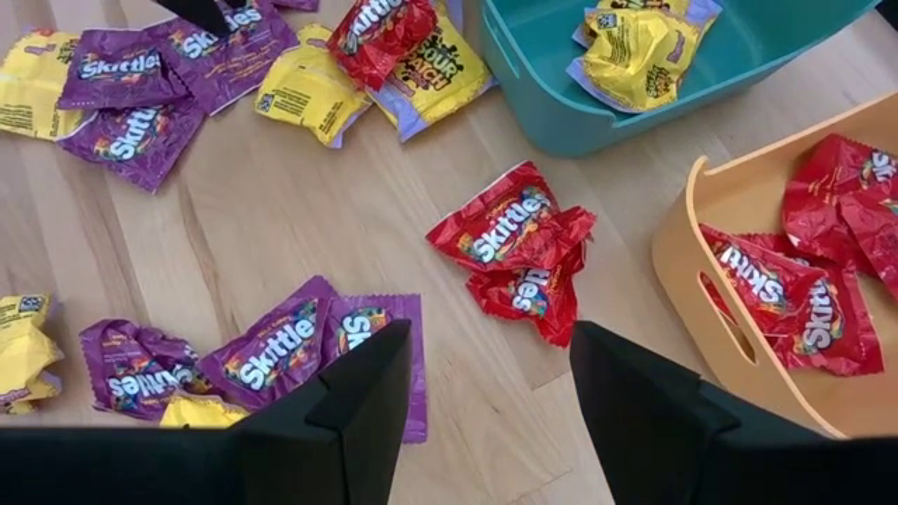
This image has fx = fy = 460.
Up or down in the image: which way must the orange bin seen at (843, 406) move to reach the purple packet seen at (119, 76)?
up
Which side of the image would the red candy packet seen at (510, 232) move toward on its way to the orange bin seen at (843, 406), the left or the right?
right
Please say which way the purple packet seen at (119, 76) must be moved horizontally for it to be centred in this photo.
right
